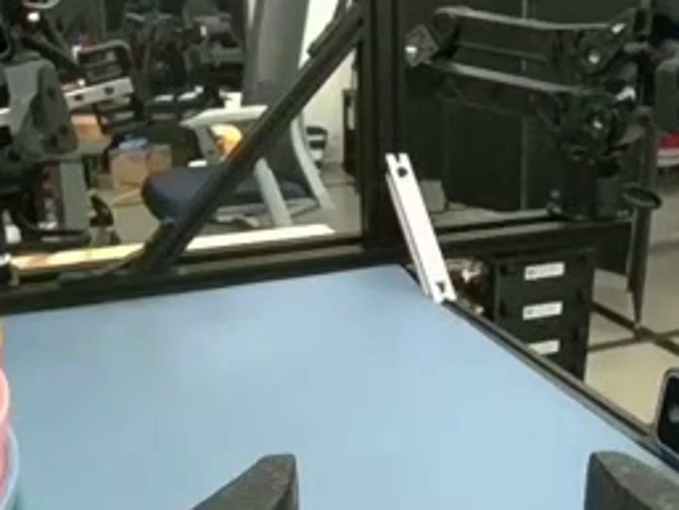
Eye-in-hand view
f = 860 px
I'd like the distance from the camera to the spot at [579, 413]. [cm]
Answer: ~52.9 cm
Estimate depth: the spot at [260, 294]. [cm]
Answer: ~77.1 cm
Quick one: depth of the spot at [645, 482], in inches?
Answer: ~3.6 in
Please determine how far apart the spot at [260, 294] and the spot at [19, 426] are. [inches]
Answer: ~10.9 in
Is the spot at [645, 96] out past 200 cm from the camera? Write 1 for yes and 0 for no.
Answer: 0
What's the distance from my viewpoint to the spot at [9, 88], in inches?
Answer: ~22.1 in
